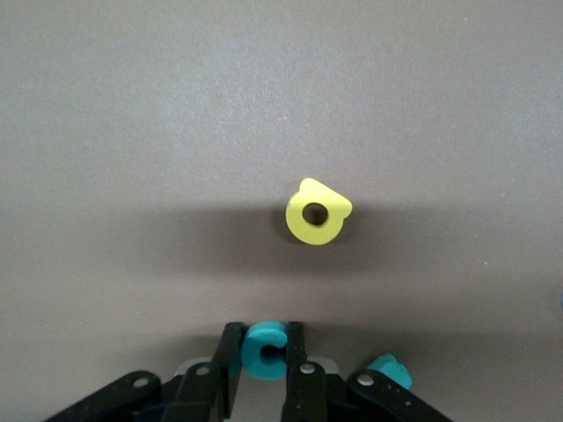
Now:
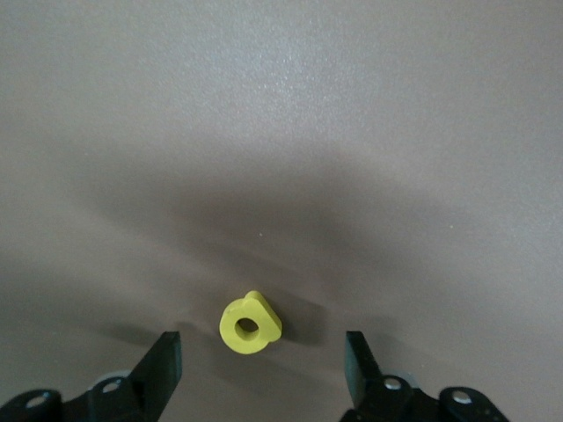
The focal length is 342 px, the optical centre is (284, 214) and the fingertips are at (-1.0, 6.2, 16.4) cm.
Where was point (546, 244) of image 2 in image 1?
out of view
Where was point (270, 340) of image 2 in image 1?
[344, 217]
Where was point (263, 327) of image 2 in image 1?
[331, 204]
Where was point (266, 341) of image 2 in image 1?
[340, 219]
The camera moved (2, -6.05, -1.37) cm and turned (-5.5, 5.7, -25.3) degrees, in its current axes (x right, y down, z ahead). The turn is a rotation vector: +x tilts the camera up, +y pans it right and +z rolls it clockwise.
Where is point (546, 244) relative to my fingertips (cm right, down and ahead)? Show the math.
Same point in image 1: out of view, so can't triangulate
Estimated depth ≈ 15.5 cm
Right of the camera = (x − centre x) × depth ÷ focal length = (546 − 284) × 15.5 ÷ 342 = 11.9 cm
Down from the camera = (y − centre y) × depth ÷ focal length = (244 − 214) × 15.5 ÷ 342 = 1.4 cm
Offset = (right, down, depth) − fingertips = (11.9, 1.4, 15.5) − (-1.0, 6.2, 16.4) = (12.9, -4.8, -0.9) cm
Between the fingers? no
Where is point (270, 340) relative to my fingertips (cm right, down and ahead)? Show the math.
Same point in image 1: (344, 217)
Lens distortion: small
Without the rotation = (344, 217) rotated by (5.5, -5.7, 25.3) degrees = (311, 203)
Disparity in y = 203 − 340 = -137 px
Pixels from centre = 203 − 214 = -11 px
Depth = (focal length × move down − pixels from centre × move ahead) ÷ disparity = (342 × (-6.05) − (-11) × (-1.37)) ÷ (-137) = (-2069.1 − 15.07) ÷ (-137) = -2084.17 ÷ (-137) = 15.2 cm
Right of the camera = (x − centre x) × depth ÷ focal length = (270 − 284) × 15.2 ÷ 342 = -0.6 cm
Down from the camera = (y − centre y) × depth ÷ focal length = (340 − 214) × 15.2 ÷ 342 = 5.6 cm
Offset = (right, down, depth) − fingertips = (-0.6, 5.6, 15.2) − (-1.0, 6.2, 16.4) = (0.4, -0.6, -1.2) cm
Between the fingers? yes
